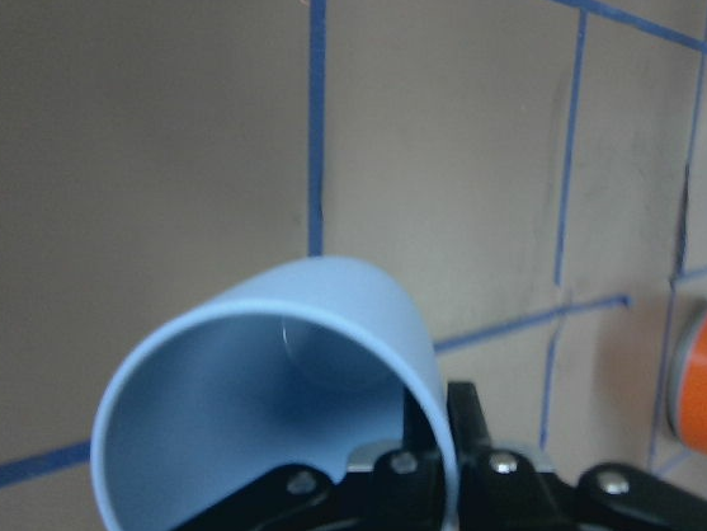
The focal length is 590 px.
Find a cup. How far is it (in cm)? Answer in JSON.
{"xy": [292, 367], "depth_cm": 21.6}
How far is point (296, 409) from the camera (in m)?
0.208
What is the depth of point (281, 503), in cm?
10.0
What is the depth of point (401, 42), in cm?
33.4
